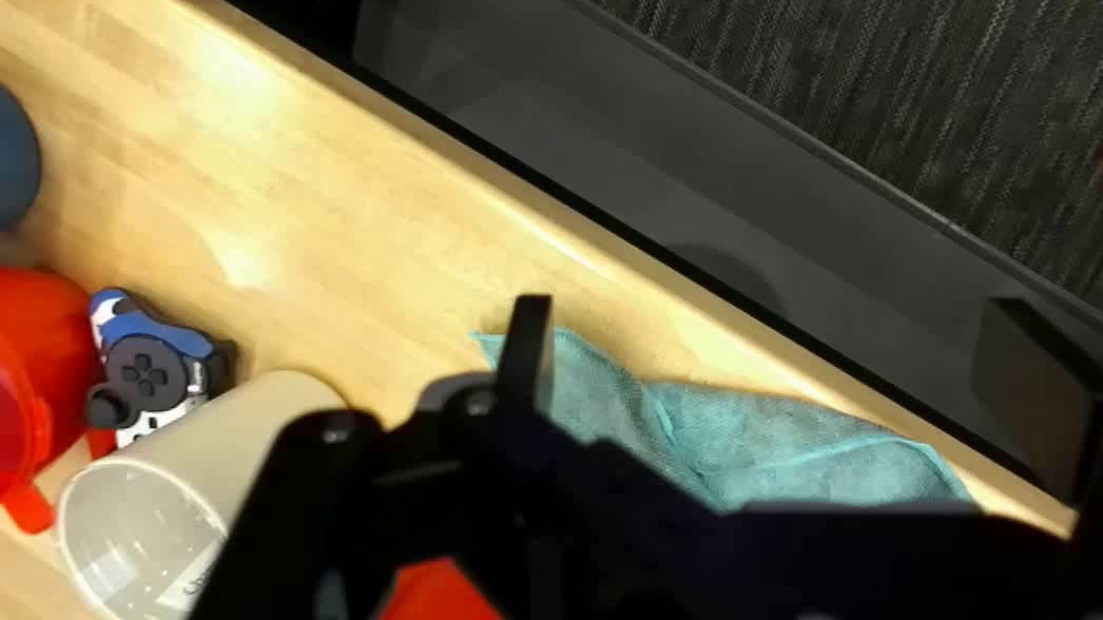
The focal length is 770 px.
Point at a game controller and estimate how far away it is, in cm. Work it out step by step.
Pixel: (167, 365)
Opposite edges: (115, 436), (168, 323)
Span in pixels = sqrt((168 - 115)**2 + (436 - 323)**2) = 125 px
True span ~ 7.1 cm
Distance = focal length * true span / span in pixels = 770 * 7.1 / 125 = 43.7 cm
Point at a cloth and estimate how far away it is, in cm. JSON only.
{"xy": [743, 447], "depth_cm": 39.4}
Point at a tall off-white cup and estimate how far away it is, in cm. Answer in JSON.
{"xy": [148, 505], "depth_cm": 39.6}
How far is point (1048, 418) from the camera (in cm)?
13.4
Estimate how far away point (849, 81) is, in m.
1.327
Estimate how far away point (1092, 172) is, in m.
1.271
